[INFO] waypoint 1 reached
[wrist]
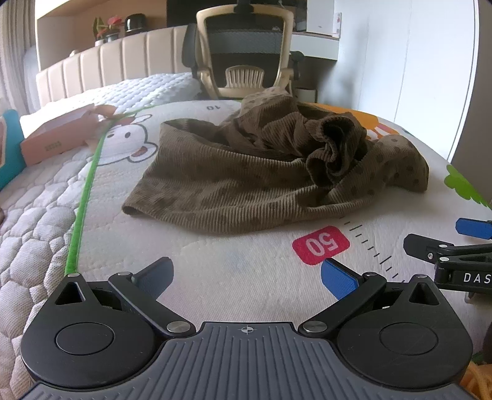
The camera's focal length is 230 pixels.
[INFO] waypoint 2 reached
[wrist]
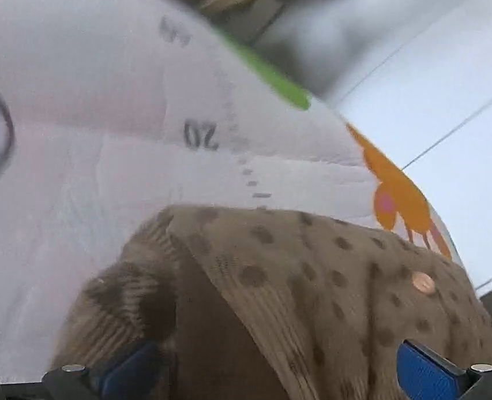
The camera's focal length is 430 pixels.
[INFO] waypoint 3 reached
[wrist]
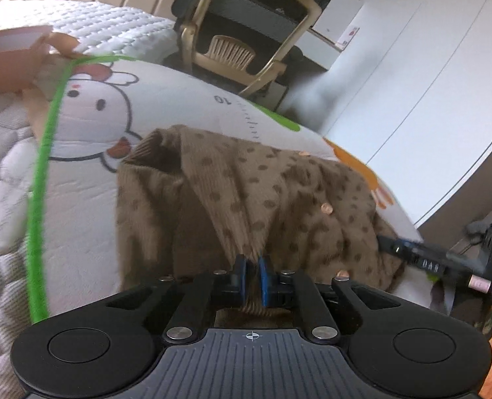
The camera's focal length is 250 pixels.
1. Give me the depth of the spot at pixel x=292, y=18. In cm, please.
Its depth is about 80.1 centimeters.
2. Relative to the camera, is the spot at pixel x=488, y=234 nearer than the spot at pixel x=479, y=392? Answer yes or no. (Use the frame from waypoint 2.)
No.
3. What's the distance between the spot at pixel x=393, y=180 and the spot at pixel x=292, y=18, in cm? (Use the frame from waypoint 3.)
Around 78.1 centimeters.
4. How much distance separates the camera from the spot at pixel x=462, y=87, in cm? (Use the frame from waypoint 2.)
I'd estimate 98.1 centimeters.
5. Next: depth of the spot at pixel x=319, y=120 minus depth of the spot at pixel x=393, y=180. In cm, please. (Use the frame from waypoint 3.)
Looks like 54.7 centimeters.
